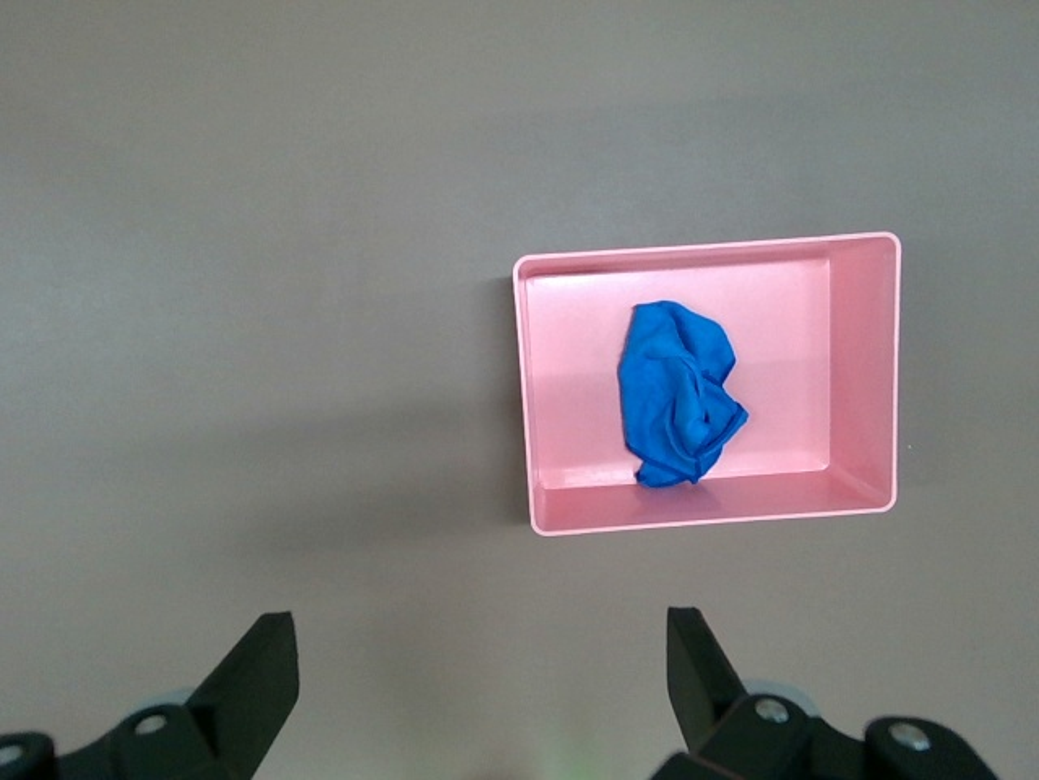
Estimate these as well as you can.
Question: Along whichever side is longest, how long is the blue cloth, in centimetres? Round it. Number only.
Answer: 17

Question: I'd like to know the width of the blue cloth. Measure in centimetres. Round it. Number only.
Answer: 9

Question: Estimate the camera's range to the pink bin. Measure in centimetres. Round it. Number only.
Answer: 61

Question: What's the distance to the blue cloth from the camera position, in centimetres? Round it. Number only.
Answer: 58

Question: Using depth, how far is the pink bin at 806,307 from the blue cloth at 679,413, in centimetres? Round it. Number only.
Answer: 17

